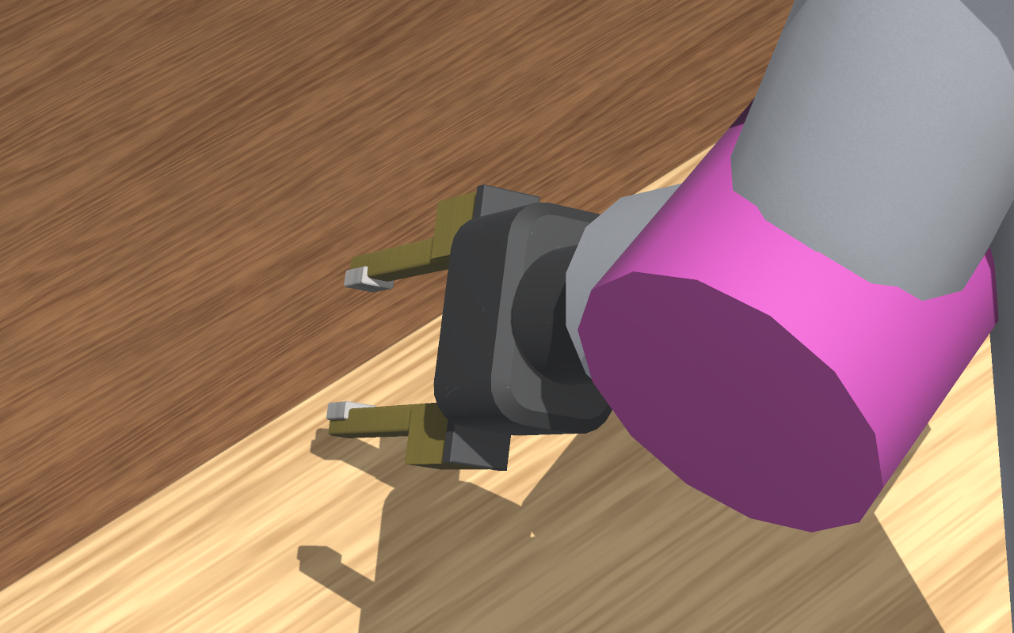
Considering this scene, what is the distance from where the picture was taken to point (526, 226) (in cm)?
58.5

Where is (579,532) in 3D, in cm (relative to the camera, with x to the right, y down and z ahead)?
(3.4, 10.1, 94.4)

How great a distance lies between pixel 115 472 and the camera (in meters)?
1.78

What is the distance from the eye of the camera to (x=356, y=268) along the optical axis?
72.3cm

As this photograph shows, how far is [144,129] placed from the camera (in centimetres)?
205.2

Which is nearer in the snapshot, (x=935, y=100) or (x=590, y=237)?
(x=935, y=100)

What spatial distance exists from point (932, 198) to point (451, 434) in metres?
0.24

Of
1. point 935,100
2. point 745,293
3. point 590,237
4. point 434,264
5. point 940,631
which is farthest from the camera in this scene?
point 940,631

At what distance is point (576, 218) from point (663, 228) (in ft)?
0.45

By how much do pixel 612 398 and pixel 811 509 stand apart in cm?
5.5

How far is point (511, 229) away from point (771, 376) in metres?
0.16

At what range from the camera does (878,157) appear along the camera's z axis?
41.3 centimetres

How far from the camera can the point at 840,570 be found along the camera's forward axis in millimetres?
924

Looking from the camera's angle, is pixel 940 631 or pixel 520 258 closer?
pixel 520 258

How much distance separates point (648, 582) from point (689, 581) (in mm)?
19

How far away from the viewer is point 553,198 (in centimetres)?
196.4

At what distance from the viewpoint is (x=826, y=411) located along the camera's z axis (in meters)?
0.44

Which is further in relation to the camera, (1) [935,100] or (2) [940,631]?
(2) [940,631]

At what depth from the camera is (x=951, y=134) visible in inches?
15.93

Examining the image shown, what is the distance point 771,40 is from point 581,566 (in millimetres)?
1247

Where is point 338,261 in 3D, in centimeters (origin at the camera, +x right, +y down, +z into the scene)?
(-16.1, -5.3, 192.8)

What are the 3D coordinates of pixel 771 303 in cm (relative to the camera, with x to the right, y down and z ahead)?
(5.6, -0.3, 42.6)

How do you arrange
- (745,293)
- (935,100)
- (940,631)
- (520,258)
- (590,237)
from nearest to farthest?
1. (935,100)
2. (745,293)
3. (590,237)
4. (520,258)
5. (940,631)
